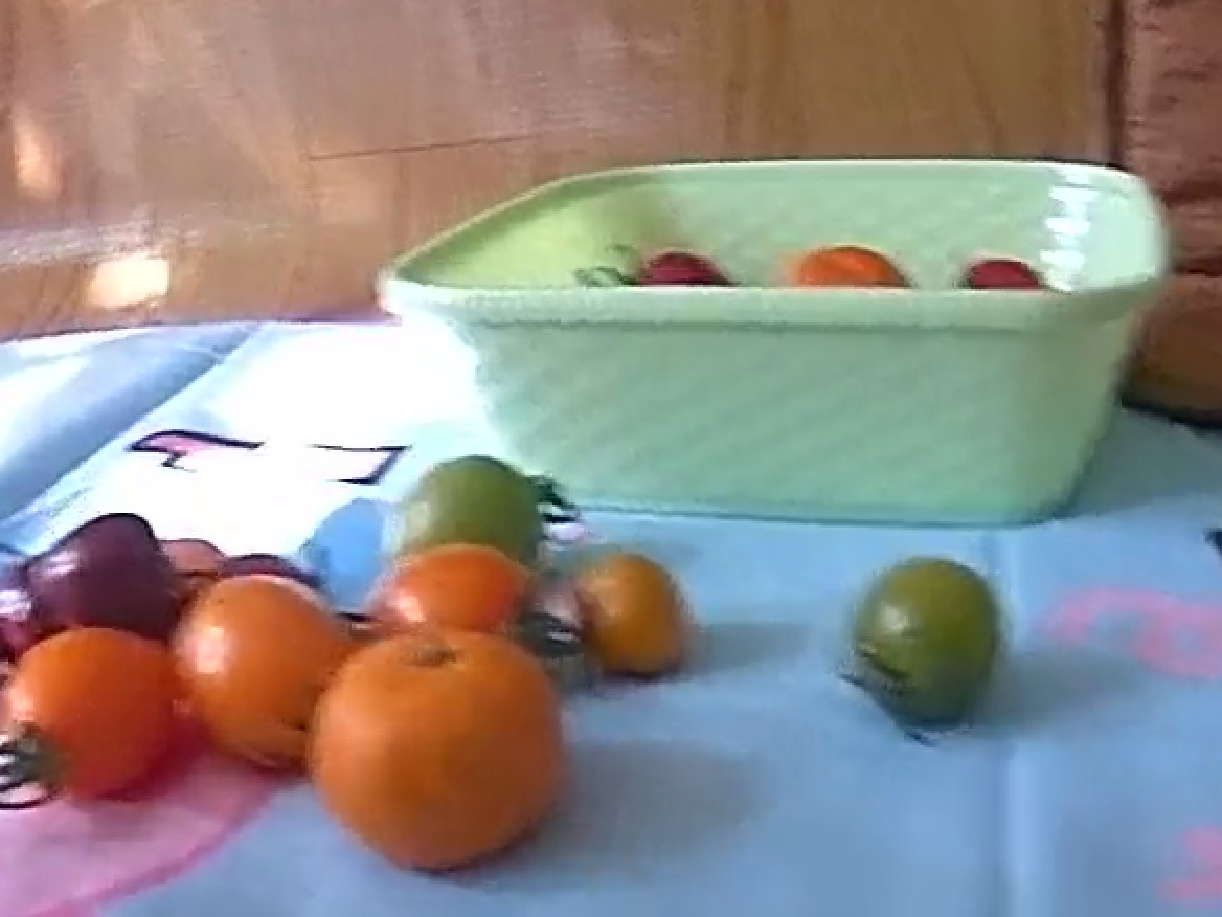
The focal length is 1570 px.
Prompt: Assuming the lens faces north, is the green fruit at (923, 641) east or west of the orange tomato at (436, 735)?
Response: East

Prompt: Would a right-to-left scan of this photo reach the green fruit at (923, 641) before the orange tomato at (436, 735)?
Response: Yes

